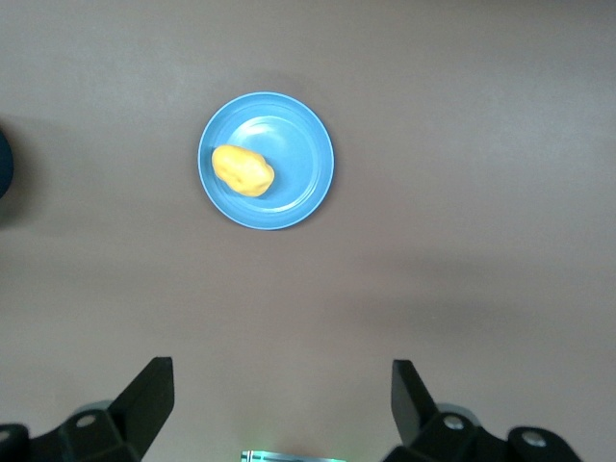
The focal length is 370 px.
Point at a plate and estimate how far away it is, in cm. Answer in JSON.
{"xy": [270, 124], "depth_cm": 54.8}
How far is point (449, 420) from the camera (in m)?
0.104
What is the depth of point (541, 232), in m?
0.592
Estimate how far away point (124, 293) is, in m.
0.611
